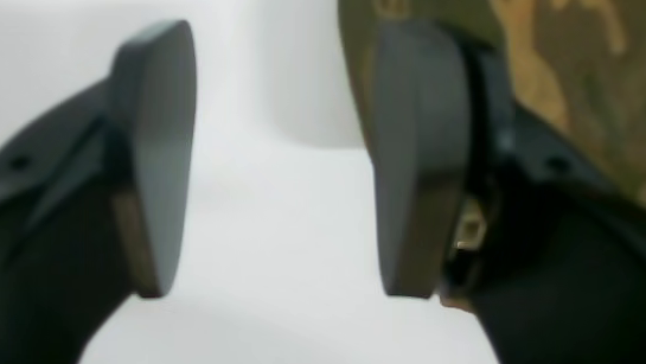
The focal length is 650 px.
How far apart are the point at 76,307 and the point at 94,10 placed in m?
0.13

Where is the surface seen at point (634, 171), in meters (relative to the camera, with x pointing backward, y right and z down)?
(-0.153, 0.072, -0.003)

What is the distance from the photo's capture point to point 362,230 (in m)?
0.19

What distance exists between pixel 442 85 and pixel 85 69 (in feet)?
0.49

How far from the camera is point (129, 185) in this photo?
0.09 metres

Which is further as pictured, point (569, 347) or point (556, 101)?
point (556, 101)

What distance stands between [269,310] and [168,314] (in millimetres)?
43

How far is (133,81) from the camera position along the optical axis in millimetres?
88

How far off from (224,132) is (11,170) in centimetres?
11.8

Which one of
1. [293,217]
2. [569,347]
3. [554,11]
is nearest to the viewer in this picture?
[569,347]

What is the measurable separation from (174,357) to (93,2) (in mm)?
134

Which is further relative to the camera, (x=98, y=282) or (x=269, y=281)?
(x=269, y=281)

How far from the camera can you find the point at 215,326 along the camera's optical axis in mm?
234

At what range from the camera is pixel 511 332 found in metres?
0.09

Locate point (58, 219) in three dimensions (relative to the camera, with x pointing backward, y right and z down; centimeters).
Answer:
(-7.7, -3.2, 0.4)

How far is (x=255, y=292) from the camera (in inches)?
8.68

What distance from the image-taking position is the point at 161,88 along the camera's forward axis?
0.321 ft

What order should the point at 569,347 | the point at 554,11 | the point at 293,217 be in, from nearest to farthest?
the point at 569,347
the point at 554,11
the point at 293,217

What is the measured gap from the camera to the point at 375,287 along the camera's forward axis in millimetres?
202

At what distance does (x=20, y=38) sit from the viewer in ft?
0.67

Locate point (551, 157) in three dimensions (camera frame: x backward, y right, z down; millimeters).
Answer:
(-85, 30, -3)

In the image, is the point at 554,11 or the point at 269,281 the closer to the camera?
the point at 554,11

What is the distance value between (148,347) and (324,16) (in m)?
0.15
